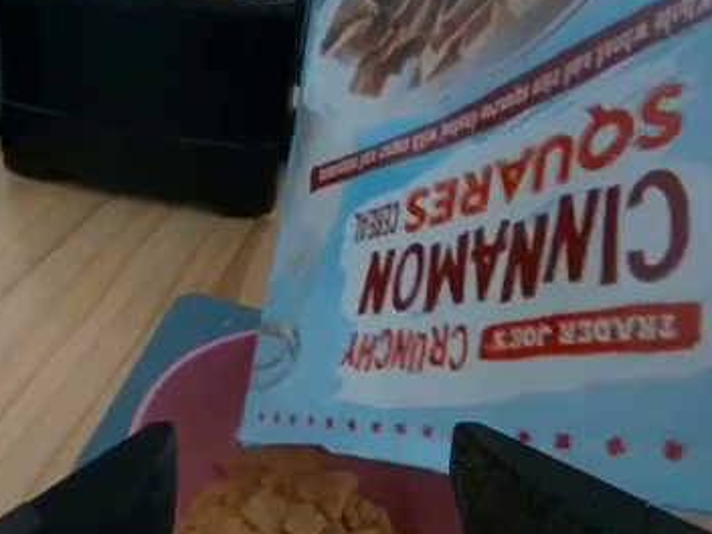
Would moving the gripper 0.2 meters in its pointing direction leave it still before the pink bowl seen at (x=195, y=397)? nope
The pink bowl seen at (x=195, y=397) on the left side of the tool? yep
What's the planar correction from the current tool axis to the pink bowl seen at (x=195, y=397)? 0.042 meters to the left; 0.067 meters down
